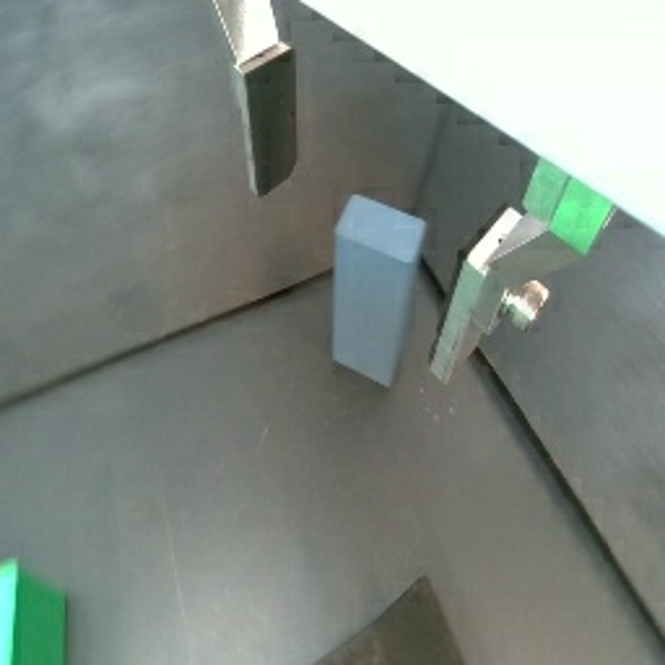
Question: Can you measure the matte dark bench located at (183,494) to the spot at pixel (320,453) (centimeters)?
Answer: around 9.6 cm

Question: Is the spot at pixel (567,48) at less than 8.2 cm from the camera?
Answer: yes

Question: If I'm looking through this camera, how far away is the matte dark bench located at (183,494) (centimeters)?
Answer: around 27.5 cm

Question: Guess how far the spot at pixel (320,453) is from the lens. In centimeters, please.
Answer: around 29.0 cm

